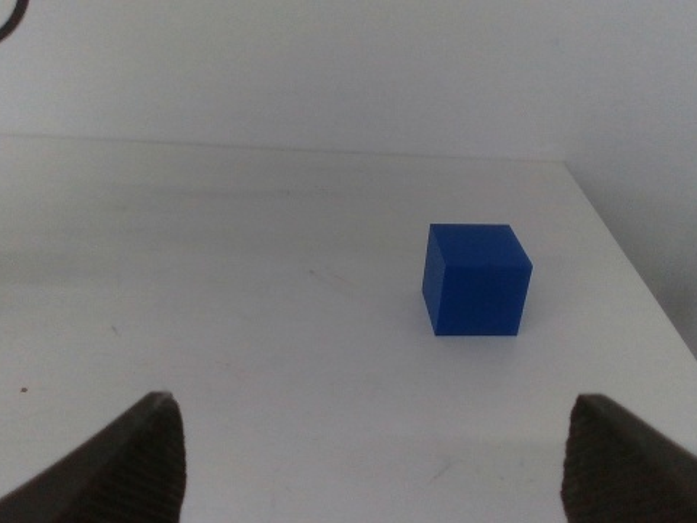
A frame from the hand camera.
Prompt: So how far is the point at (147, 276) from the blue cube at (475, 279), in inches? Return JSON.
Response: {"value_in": 8.4}

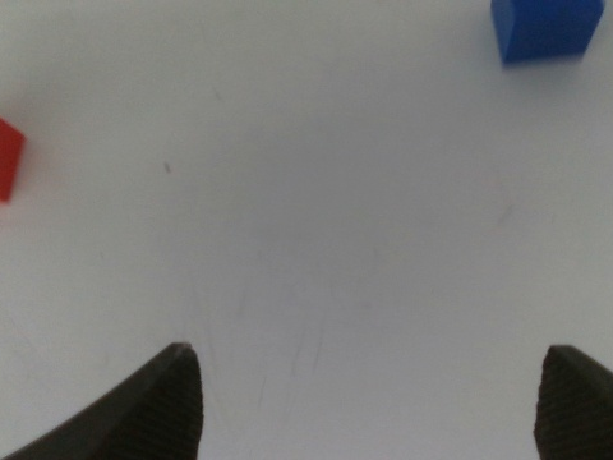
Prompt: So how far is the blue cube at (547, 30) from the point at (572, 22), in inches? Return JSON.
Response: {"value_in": 0.6}

